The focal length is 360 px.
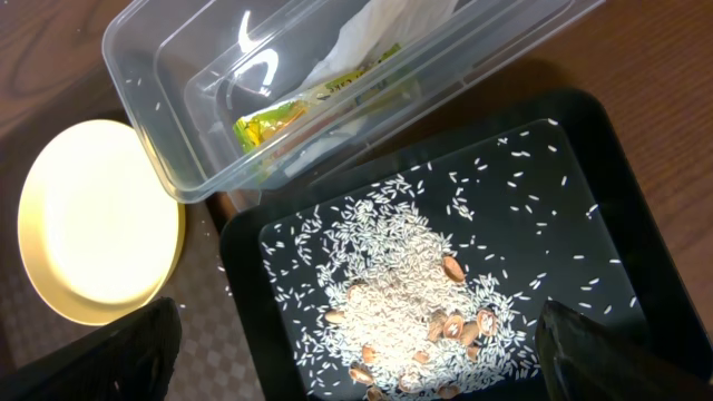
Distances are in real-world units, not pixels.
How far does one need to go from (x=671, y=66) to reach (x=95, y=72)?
0.482 metres

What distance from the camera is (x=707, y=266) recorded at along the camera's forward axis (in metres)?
0.225

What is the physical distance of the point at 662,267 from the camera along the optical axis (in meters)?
0.202

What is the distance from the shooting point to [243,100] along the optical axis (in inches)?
12.24

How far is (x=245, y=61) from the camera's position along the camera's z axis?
1.016ft

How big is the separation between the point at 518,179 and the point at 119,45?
27.7 centimetres

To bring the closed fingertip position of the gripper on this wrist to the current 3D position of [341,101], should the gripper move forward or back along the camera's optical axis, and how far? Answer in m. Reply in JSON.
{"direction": "forward", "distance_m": 0.086}

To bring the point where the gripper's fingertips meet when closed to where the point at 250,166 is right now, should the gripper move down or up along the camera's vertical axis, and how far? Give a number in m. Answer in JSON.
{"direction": "up", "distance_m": 0.052}

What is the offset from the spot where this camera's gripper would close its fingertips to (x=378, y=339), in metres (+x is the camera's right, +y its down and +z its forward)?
(0.019, 0.071, 0.178)

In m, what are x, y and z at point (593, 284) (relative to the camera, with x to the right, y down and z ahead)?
(0.158, 0.056, 0.236)

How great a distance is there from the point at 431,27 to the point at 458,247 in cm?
15.8

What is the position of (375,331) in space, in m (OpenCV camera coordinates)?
(0.017, 0.100, 0.273)

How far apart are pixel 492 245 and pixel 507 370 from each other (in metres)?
0.087

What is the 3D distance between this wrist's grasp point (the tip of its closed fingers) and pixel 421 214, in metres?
0.182

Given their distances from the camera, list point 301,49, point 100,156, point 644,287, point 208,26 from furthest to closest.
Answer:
point 100,156
point 301,49
point 208,26
point 644,287

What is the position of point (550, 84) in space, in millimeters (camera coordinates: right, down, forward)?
(138, -80, 250)

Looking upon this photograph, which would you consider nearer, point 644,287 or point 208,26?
point 644,287

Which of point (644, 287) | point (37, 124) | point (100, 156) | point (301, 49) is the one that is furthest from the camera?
point (37, 124)

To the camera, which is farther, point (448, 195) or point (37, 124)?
point (37, 124)

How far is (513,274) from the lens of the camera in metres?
0.249

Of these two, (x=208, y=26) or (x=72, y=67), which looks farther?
(x=72, y=67)

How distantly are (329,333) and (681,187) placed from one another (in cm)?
26.1

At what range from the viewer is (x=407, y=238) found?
10.63 inches

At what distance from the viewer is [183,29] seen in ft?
0.823

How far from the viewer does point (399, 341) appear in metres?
0.268

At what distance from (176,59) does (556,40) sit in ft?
0.903

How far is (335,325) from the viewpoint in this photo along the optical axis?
0.282m
